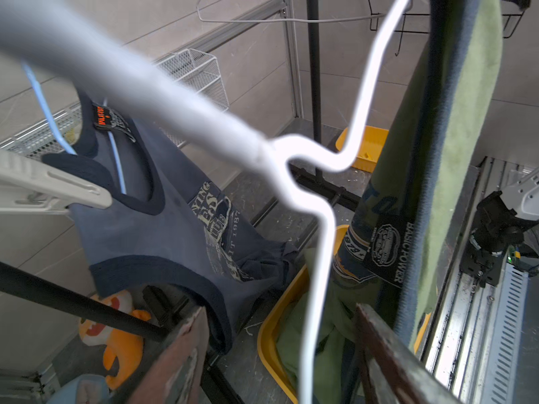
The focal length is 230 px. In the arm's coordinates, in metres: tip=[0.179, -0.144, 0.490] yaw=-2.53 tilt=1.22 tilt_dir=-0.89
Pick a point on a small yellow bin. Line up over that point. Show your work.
Small yellow bin: at (269, 331)
Spot straight below the gripper: (325, 396)
Gap right in the image ~ -0.100 m
Gap up in the image ~ 0.097 m
Image right, in the arm's axes = (cos(yaw), sin(yaw)) = (cos(-2.53), sin(-2.53)) = (-0.819, -0.574)
Image up, in the arm's axes = (-sin(yaw), cos(yaw)) = (0.574, -0.819)
Move = gap right * image right + gap up * image up = -0.100 * (-0.819, -0.574) + 0.097 * (0.574, -0.819) = (0.138, -0.022) m
Goal = tip + move = (0.179, -0.144) + (0.138, -0.022) = (0.317, -0.166) m
Length of the move = sqrt(0.138**2 + (-0.022)**2) = 0.140 m
Lined up already (within 0.02 m)? 0.140 >= 0.02, so no
